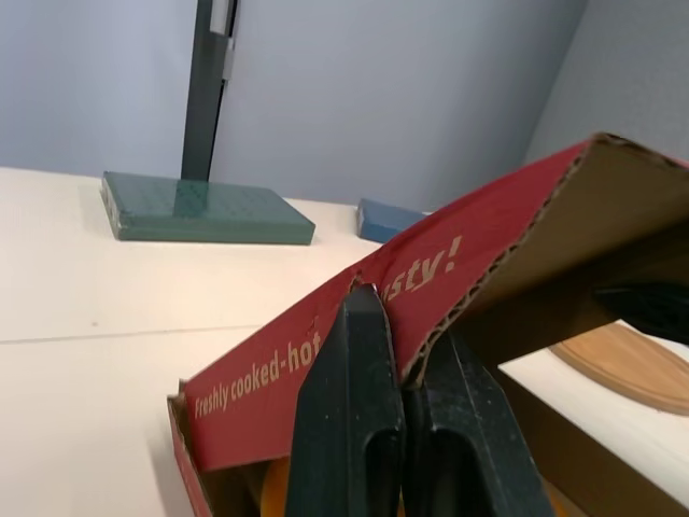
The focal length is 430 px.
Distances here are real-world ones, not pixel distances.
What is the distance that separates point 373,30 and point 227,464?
860 millimetres

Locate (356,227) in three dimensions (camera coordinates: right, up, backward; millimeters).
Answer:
(18, 49, -677)

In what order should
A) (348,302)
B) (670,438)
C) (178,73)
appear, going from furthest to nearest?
(178,73), (670,438), (348,302)

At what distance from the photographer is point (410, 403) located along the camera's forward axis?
2.47 inches

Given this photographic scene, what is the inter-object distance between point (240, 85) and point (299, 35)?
145 millimetres

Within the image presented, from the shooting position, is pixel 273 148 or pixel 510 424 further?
pixel 273 148

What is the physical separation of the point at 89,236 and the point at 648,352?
2.069ft

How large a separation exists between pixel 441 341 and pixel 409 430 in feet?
0.051

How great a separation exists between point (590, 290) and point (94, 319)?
1.026 feet

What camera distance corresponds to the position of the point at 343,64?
836mm

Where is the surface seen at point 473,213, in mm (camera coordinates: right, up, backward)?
(25, 9, -83)

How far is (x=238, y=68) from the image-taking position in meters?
0.770

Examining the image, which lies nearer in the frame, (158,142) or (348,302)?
(348,302)

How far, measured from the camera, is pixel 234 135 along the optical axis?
81.9 centimetres

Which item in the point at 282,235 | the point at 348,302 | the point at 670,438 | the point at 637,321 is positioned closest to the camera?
the point at 348,302

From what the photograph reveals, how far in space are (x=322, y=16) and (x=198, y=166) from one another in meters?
0.361

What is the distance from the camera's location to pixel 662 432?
1.201 feet

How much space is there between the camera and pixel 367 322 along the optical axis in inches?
2.87

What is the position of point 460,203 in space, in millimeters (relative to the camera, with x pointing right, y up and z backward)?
(24, 12, -90)

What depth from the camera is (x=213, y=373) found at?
171 millimetres

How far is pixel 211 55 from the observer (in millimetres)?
717

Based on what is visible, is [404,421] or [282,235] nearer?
[404,421]

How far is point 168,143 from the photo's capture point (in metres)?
0.737
